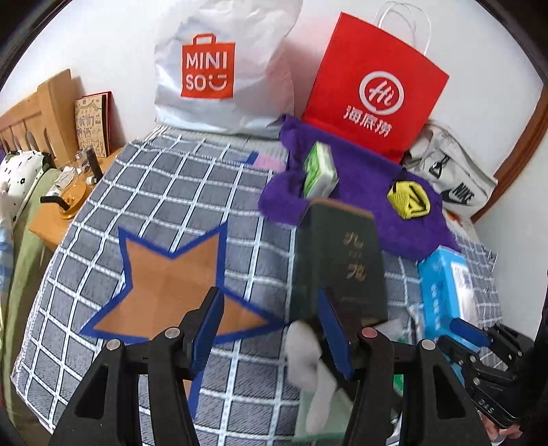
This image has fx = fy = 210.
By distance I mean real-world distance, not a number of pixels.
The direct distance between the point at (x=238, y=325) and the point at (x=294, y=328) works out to 0.05 m.
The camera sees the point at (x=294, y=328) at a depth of 0.16 m.
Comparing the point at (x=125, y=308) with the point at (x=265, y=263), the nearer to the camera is the point at (x=125, y=308).
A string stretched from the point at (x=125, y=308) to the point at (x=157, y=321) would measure 0.04 m.
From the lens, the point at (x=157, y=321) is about 0.16 m away.
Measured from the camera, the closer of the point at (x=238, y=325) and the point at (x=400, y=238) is the point at (x=238, y=325).
